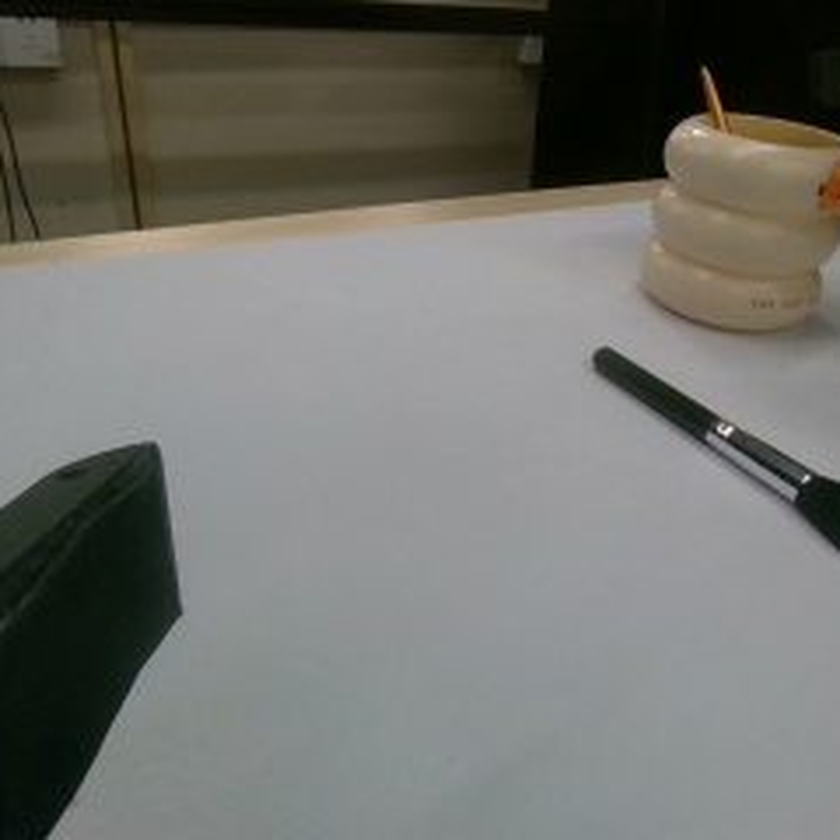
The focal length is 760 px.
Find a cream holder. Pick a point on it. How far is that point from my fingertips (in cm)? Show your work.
Where the fingertips would meet: pixel (519, 470), depth ≈ 11.4 cm
Cream holder: pixel (768, 176), depth ≈ 36.5 cm
Forward = object depth - fingertip depth = 36.5 - 11.4 = 25.1 cm
Right of the fingertips ≈ 14.2 cm
Down from the fingertips ≈ -12.5 cm
Total distance = √(forward² + right² + down²) = √(25.1² + 14.2² + (-12.5)²) = 31.4 cm
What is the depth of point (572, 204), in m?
0.661
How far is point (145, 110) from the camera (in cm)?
137.1
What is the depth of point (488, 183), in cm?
189.4
